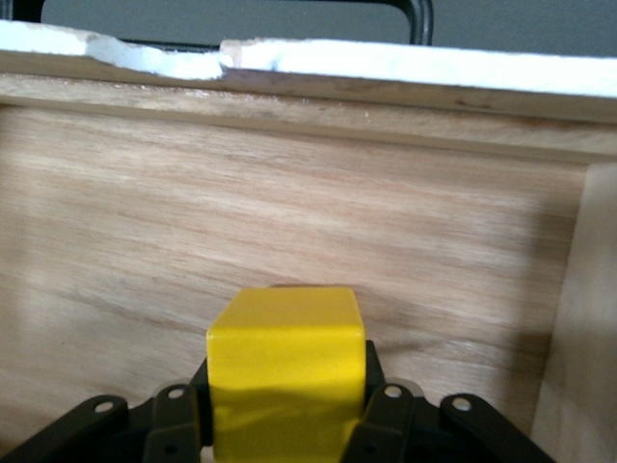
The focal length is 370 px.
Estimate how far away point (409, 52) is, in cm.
9.2
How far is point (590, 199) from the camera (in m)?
0.145
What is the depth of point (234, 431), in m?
0.114
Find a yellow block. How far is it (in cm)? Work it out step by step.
Location: (287, 349)
Opposite edges: (208, 375), (364, 375)
Span in pixels = 364 − 208 = 156 px
Physical span ≈ 4.7 cm
Depth = focal length × physical span ÷ span in pixels = 370 × 4.7 ÷ 156 = 11.1 cm
